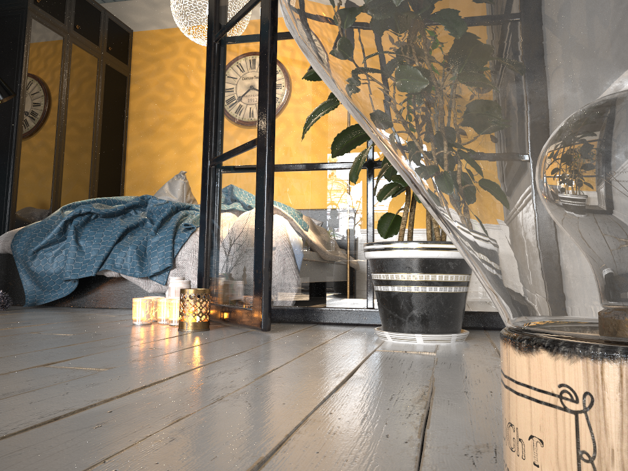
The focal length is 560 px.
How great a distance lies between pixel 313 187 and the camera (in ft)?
7.55

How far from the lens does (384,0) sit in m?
0.24

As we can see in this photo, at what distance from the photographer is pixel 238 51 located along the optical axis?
2.18m

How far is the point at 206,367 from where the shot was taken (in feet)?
3.92

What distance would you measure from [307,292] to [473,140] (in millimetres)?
2043

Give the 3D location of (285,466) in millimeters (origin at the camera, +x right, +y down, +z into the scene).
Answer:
(-29, 236, 592)

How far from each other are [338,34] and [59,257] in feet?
10.0

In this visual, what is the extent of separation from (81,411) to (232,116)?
1.56 metres

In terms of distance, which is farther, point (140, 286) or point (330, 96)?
point (140, 286)

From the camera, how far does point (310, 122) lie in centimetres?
182

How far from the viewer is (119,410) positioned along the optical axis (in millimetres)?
815

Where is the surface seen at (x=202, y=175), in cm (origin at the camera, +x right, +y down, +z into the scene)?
(-48, -26, 242)

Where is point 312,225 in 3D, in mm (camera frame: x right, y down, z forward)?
(-6, -42, 2291)

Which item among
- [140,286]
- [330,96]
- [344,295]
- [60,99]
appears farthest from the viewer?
[60,99]

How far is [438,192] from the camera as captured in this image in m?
0.30

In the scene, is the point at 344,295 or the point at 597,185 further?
the point at 344,295

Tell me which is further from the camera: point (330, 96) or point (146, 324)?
point (146, 324)

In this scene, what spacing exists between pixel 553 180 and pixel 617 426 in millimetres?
113

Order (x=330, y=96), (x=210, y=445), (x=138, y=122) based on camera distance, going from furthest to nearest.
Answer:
1. (x=138, y=122)
2. (x=330, y=96)
3. (x=210, y=445)

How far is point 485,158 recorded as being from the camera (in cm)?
25

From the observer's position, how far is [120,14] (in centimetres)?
567

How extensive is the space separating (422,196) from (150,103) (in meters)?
5.59

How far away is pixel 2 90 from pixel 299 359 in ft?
9.52
